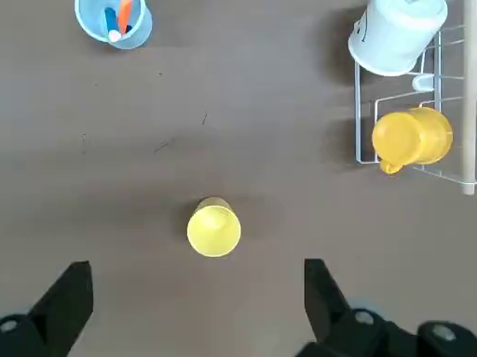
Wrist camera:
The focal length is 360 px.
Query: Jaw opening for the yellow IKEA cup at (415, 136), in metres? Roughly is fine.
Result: 0.07
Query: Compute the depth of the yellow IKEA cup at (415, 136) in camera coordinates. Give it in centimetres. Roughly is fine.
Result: 42
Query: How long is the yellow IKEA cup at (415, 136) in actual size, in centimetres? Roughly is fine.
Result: 10
